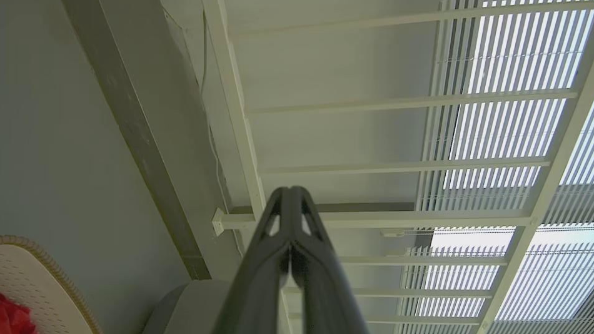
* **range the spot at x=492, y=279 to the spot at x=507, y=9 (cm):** 90.3
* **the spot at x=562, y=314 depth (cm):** 135.4
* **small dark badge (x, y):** no small dark badge in this image
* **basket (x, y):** x=59, y=314
